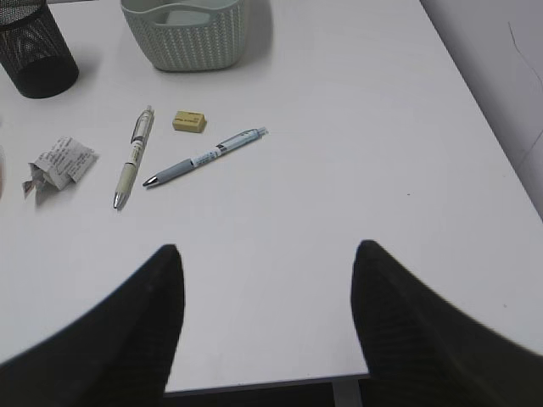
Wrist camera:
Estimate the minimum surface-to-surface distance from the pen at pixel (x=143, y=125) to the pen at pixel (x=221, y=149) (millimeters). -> 12 mm
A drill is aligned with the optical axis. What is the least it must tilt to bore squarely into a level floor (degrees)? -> 35 deg
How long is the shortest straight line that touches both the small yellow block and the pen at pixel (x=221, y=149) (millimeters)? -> 34 mm
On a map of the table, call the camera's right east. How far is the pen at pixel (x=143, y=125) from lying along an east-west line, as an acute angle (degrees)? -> 89 deg
